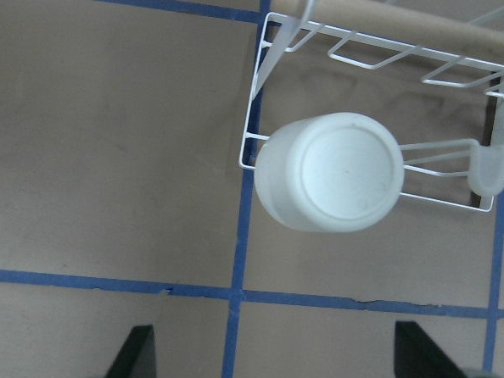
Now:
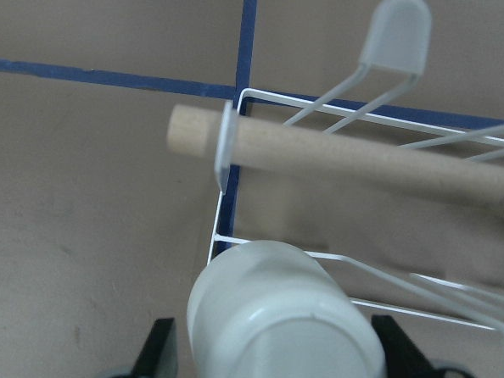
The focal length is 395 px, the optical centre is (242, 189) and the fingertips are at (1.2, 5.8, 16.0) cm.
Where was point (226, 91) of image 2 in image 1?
[252, 15]
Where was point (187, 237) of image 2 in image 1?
[222, 136]
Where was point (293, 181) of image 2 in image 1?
[305, 91]
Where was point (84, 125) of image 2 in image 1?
[133, 42]
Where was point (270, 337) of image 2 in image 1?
[325, 141]
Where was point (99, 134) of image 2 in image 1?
[147, 49]
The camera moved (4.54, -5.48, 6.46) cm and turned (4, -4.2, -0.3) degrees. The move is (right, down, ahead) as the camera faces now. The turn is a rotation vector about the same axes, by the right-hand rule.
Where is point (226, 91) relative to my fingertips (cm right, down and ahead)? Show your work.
In image 1: (252, 15)
Lens distortion: small
Without the rotation = (252, 15) rotated by (-4, 4.2, 0.3) degrees = (281, 46)
Disparity in x = 281 − 226 = 55 px
Pixels from centre = 281 − 242 = 39 px
Depth = (focal length × move right − pixels from centre × move ahead) / disparity = (395 × 4.54 − 39 × 6.46) / 55 = (1793.3 − 251.94) / 55 = 1541.36 / 55 = 28.0 cm
Right of the camera = (x − centre x) × depth / focal length = (226 − 242) × 28.0 / 395 = -1.1 cm
Down from the camera = (y − centre y) × depth / focal length = (91 − 189) × 28.0 / 395 = -6.9 cm
From the fingertips = (right, down, depth) − fingertips = (-1.1, -6.9, 28.0) − (1.2, 5.8, 16.0) = (-2.3, -12.7, 12.0) cm
Is that point where the fingertips would close? no
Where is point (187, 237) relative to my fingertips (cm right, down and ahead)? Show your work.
In image 1: (222, 136)
Lens distortion: small
Without the rotation = (222, 136) rotated by (-4, 4.2, 0.3) degrees = (251, 164)
Disparity in y = 164 − 237 = -73 px
Pixels from centre = 164 − 189 = -25 px
Depth = (focal length × move down − pixels from centre × move ahead) / disparity = (395 × (-5.48) − (-25) × 6.46) / (-73) = (-2164.6 − (-161.5)) / (-73) = -2003.1 / (-73) = 27.4 cm
Right of the camera = (x − centre x) × depth / focal length = (187 − 242) × 27.4 / 395 = -3.8 cm
Down from the camera = (y − centre y) × depth / focal length = (237 − 189) × 27.4 / 395 = 3.3 cm
From the fingertips = (right, down, depth) − fingertips = (-3.8, 3.3, 27.4) − (1.2, 5.8, 16.0) = (-5.0, -2.5, 11.4) cm
Is that point where the fingertips would close? no
